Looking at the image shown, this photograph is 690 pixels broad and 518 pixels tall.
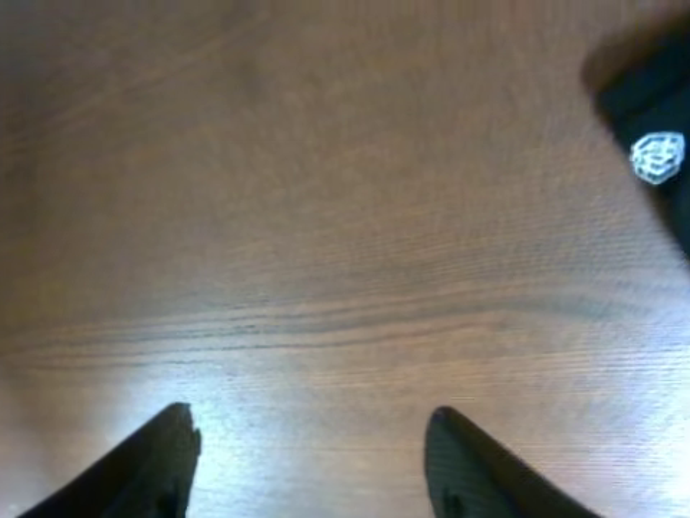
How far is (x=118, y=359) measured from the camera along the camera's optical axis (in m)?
0.340

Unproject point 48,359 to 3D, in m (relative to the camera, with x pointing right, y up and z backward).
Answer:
(-0.247, -0.083, -0.369)

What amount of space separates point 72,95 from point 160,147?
0.073 m

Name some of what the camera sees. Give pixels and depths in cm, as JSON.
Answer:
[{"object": "small white logo", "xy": [656, 156], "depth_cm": 19.1}]

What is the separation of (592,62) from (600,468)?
196mm

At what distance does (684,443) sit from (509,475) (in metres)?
0.223

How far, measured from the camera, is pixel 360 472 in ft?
0.977

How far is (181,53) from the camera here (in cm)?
25.3

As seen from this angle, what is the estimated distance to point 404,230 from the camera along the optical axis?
243 millimetres

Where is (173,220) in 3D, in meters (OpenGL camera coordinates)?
(-0.109, 0.024, -0.288)

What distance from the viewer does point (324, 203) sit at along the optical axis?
0.253 m

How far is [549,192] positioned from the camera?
218mm

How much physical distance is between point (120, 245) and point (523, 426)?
10.72 inches

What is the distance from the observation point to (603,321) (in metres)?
0.227

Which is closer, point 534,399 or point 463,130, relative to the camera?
point 463,130

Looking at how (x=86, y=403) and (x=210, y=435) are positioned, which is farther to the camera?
(x=86, y=403)

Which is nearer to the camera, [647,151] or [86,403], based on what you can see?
[647,151]

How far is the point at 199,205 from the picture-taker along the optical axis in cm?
27.8
